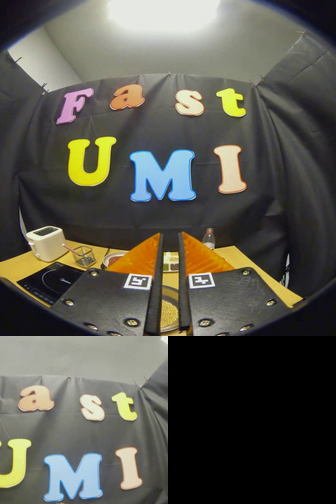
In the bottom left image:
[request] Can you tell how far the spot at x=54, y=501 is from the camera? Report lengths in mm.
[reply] Around 748 mm
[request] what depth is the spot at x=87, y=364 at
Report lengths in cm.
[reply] Around 281.9 cm
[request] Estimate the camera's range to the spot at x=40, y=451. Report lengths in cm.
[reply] Around 87.2 cm
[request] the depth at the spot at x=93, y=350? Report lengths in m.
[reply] Around 2.534 m
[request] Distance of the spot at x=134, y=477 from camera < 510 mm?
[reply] No
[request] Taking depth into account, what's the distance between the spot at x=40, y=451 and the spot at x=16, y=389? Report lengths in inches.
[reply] Around 23.9 in
